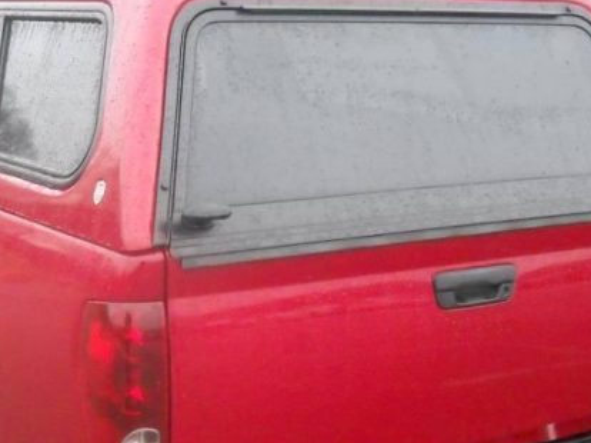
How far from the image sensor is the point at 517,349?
118 inches

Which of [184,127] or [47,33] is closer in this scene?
[184,127]

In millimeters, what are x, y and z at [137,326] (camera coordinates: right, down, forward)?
(-340, 226, 2468)

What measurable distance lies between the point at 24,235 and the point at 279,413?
0.76 meters

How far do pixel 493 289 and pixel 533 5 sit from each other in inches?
36.0

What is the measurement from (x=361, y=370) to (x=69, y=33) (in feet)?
3.78

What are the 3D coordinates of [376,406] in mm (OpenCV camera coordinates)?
(193, 443, 2770)

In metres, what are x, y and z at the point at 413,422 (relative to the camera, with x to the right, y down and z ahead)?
(0.29, 0.49, 2.85)

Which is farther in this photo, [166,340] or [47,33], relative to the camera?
[47,33]

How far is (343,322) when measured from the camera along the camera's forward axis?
268 cm

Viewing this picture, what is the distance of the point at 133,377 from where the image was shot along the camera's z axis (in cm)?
248

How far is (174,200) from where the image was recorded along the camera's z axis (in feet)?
8.39

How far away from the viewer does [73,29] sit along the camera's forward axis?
9.76 feet

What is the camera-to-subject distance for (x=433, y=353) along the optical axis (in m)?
2.84

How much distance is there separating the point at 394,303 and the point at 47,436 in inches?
35.0

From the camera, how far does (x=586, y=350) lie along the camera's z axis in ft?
10.3

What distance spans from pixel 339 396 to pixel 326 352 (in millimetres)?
120

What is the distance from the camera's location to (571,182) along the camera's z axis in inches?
126

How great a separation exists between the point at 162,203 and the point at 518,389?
1.11 m

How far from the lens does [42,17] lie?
10.3 ft
